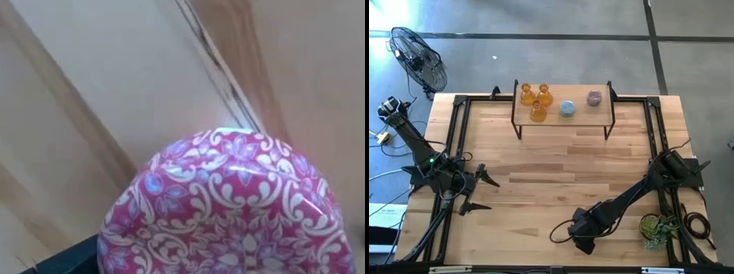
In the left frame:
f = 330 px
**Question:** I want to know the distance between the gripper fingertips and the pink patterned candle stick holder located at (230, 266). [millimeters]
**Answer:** Measured from the fingertips, the pink patterned candle stick holder located at (230, 266) is 34mm away.

